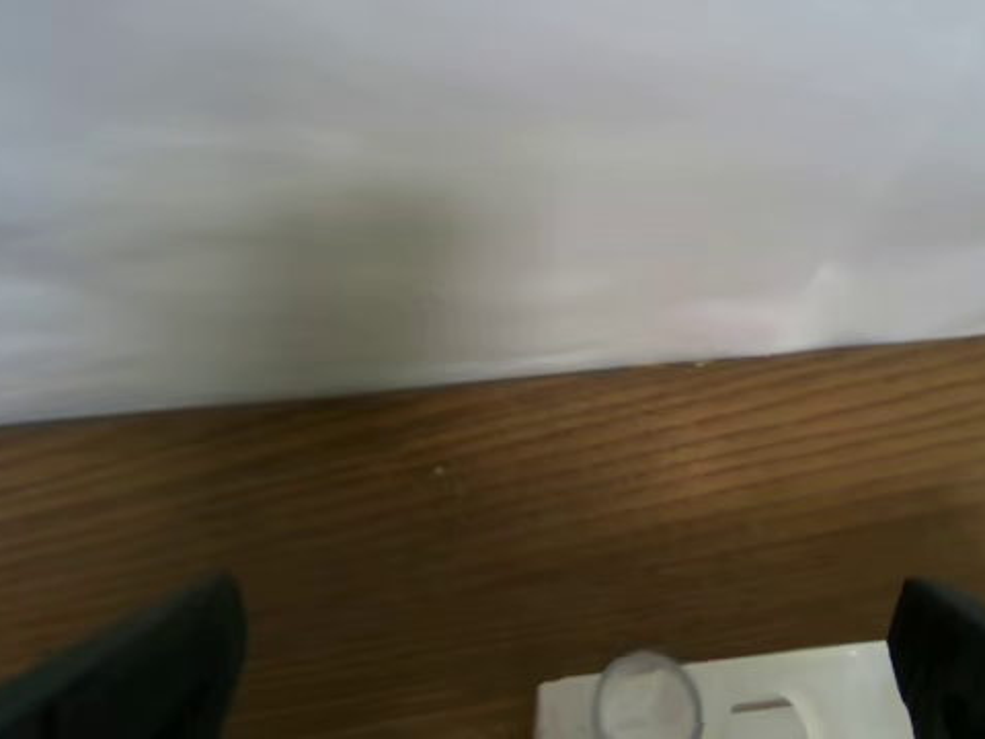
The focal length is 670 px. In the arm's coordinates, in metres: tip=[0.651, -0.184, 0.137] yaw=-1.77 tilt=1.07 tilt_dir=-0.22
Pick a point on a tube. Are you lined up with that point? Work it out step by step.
Tube: pixel (649, 701)
Where the gripper would land if it went straight down: (542, 731)
Error right in the picture ≈ 0.034 m
Error up in the picture ≈ 0.010 m
Picture right, in the arm's axes = (cos(yaw), sin(yaw)) = (cos(-1.77), sin(-1.77)) = (-0.198, -0.980)
Picture up, in the arm's axes = (-sin(yaw), cos(yaw)) = (0.980, -0.198)
Move = error right × picture right + error up × picture up = 0.034 × (-0.198, -0.980) + 0.010 × (0.980, -0.198) = (0.003, -0.035) m
Target = tip + move = (0.651, -0.184) + (0.003, -0.035) = (0.654, -0.219) m
Length of the move = √(0.003² + (-0.035)²) = 0.035 m
Lined up (within 0.02 m)? 0.035 ≥ 0.02, so no
